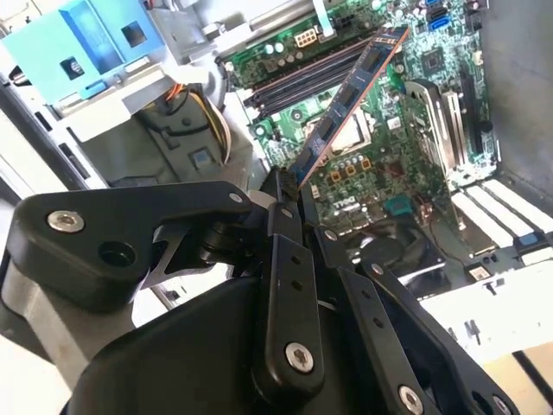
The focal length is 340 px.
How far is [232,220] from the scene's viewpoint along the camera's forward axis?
10.6 centimetres

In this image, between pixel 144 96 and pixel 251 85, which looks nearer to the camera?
pixel 144 96

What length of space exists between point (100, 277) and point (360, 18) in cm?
34.4

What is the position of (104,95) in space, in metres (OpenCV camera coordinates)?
(-0.106, -0.069, 0.212)

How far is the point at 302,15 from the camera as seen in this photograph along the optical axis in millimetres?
332

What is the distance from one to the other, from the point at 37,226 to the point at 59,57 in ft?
0.58

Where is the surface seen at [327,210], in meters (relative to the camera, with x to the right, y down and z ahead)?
(0.064, 0.005, 0.425)

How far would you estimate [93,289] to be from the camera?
64 mm

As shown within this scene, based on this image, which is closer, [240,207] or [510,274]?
[240,207]

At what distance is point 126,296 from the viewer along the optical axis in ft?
0.23

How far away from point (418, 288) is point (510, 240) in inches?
4.07

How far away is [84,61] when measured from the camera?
0.641 ft

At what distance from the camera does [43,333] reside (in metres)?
0.07

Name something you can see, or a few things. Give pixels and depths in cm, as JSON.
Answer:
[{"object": "motherboard", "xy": [416, 130], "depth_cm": 34.7}]

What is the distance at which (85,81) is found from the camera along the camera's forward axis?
0.20m

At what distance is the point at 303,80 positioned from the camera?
34.5 cm

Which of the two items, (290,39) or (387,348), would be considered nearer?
(387,348)

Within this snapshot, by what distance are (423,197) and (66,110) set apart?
0.37 meters
